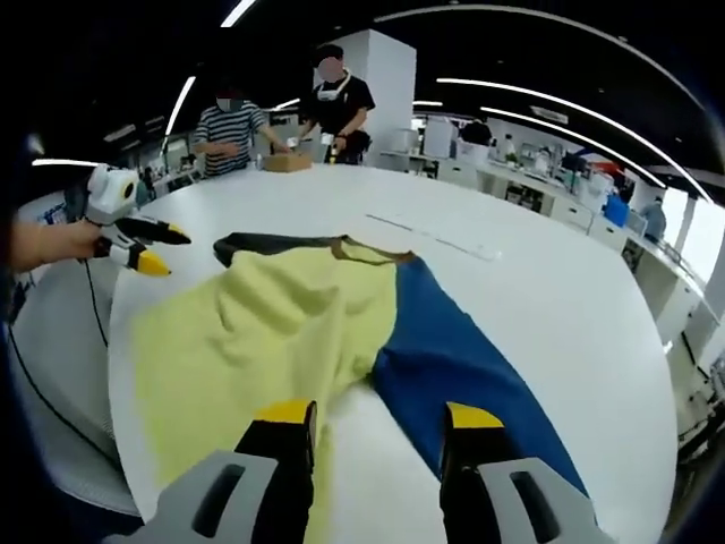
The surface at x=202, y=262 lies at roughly 13.6 in from the camera.
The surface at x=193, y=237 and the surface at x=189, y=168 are 221.8 in apart.
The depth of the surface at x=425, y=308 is 10.5 in.
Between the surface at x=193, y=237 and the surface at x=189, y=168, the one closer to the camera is the surface at x=193, y=237.
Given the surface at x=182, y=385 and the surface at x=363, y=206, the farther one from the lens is the surface at x=363, y=206.
